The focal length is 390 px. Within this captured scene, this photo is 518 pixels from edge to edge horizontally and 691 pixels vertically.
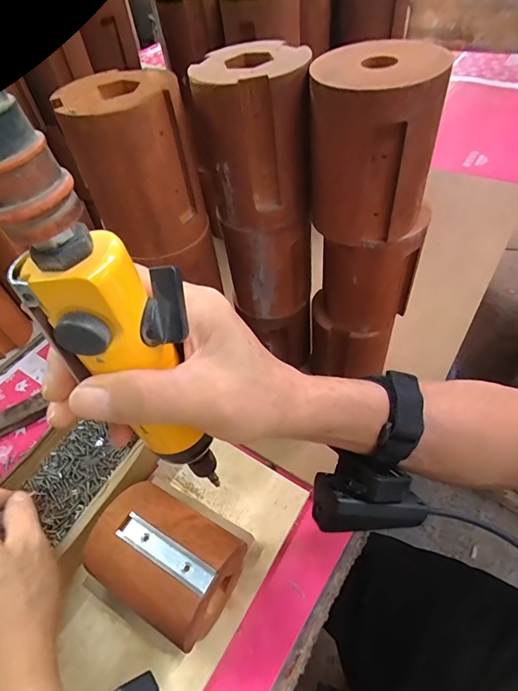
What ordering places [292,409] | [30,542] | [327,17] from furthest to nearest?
1. [327,17]
2. [30,542]
3. [292,409]

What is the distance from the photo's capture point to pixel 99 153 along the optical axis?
23.6 centimetres

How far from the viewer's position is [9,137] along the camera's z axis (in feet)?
0.33

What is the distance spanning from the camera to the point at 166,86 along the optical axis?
0.23 metres

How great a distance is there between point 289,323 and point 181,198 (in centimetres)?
16.5

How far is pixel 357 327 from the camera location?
355mm

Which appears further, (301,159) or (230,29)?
(230,29)

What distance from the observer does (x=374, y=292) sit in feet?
1.06

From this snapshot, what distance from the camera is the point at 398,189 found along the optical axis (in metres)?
0.25

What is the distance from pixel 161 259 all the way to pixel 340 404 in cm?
17.1

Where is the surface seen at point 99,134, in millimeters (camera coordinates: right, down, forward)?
(-92, -122, 227)

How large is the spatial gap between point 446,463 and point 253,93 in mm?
263

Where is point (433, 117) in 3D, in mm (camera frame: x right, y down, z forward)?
(99, -130, 224)

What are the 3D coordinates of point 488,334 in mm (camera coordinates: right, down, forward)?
(797, -37, 1367)

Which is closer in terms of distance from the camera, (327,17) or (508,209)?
(327,17)

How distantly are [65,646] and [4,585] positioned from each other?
10.5cm

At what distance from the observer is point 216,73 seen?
0.24 meters

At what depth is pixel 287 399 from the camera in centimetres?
20.3

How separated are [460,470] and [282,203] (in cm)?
22.3

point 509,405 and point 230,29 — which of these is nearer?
point 509,405

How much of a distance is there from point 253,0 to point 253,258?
0.825 feet

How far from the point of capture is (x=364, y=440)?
0.24 meters

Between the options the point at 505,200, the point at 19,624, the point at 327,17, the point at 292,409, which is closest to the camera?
the point at 292,409
